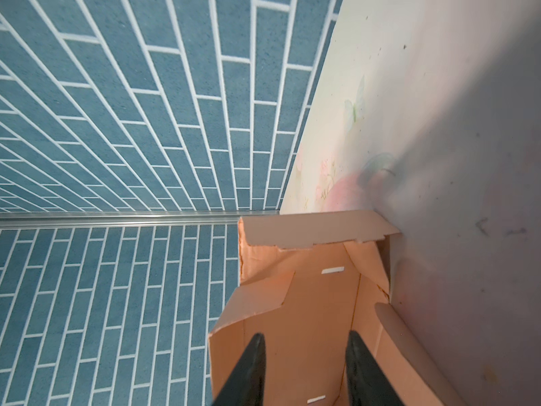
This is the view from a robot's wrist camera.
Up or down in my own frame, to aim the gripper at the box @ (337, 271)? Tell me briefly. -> It's down.
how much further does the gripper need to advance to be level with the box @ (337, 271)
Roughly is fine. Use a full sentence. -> To be level with the box, the gripper must still advance 8 centimetres.
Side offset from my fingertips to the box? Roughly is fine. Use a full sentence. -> The side-to-side move that centers the gripper on the box is 3 centimetres to the right.
